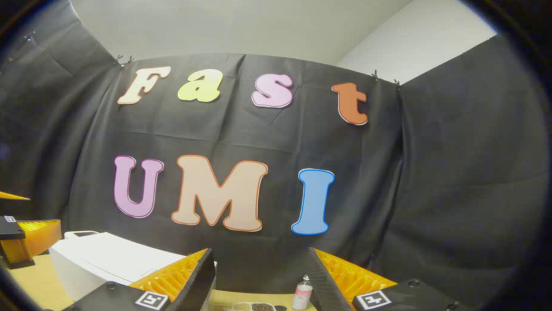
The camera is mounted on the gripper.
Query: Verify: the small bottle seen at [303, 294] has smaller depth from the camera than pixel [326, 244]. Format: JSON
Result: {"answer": true}
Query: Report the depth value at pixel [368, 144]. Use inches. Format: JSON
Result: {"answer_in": 34.3}
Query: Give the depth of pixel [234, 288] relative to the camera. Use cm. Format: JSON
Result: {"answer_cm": 62.9}
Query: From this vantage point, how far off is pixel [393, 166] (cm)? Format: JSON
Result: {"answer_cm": 84.0}
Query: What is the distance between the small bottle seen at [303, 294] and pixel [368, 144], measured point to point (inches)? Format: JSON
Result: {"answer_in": 31.4}
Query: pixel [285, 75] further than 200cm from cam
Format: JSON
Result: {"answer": false}
